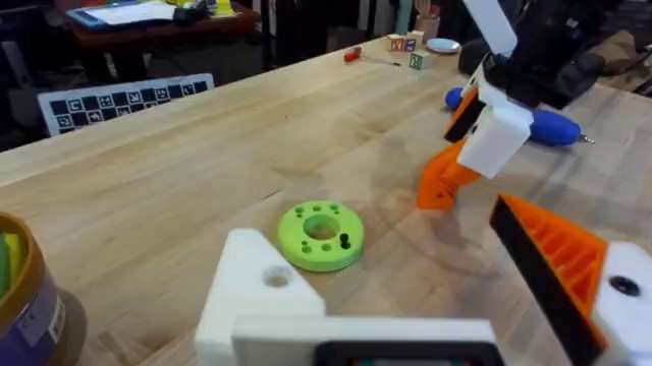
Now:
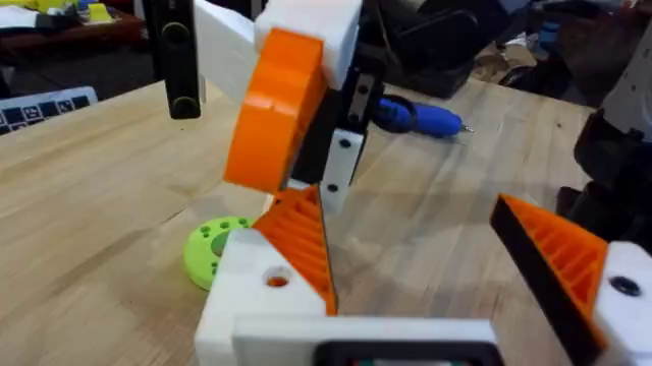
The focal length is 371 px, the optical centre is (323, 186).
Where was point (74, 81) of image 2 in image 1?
[197, 68]
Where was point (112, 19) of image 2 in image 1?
[234, 13]
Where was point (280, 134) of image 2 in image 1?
moved
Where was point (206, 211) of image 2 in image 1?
[302, 193]
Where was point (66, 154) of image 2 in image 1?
[189, 130]
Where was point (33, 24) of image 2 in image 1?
[171, 17]
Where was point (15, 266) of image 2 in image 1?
[144, 220]
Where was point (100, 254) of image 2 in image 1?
[208, 220]
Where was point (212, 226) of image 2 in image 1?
[306, 207]
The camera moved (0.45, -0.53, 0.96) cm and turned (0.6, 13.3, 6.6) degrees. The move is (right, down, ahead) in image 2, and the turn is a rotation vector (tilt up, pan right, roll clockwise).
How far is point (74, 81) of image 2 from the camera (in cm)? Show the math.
In image 1: (197, 68)
Lens distortion: small
With the camera's turn undone = (197, 68) rotated by (-0.6, -13.3, -6.6) degrees = (77, 81)
Parallax in x = 77 - 74 = 3 px, too small to triangulate
Depth ~ 266.3 cm
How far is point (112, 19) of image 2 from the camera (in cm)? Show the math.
In image 1: (234, 13)
Lens distortion: small
With the camera's turn undone = (234, 13) rotated by (-0.6, -13.3, -6.6) degrees = (115, 19)
Parallax in x = 115 - 112 = 3 px, too small to triangulate
Depth ~ 138.5 cm
